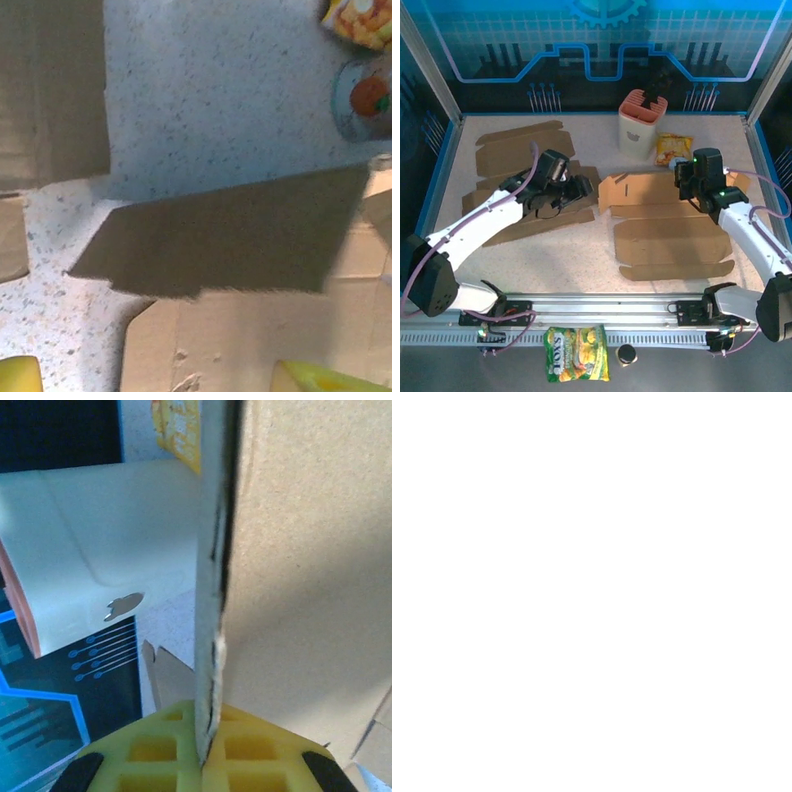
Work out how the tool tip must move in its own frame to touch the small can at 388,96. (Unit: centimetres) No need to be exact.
Right by 18 centimeters, up by 0 centimeters, forward by 29 centimeters

